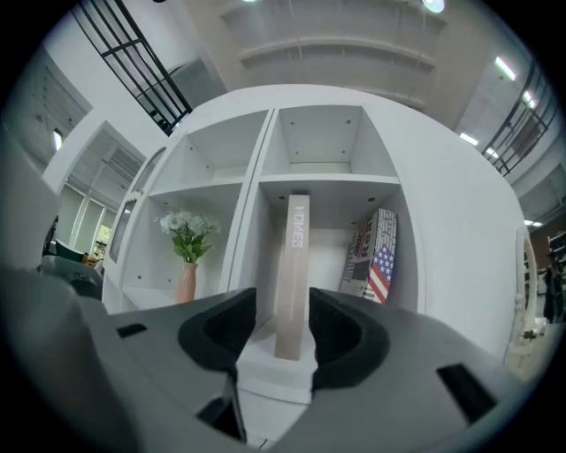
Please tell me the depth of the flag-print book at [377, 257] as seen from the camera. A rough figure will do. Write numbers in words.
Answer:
Seven inches
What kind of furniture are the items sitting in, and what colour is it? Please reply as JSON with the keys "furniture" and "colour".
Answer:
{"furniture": "shelving unit", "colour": "white"}
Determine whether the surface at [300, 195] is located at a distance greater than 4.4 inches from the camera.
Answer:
Yes
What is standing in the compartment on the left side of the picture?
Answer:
It is a pink vase holding white flowers with green leaves.
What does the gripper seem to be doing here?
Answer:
Handling a book at a shelf
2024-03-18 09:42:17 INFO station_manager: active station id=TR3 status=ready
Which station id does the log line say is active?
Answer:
The active station id is TR3.
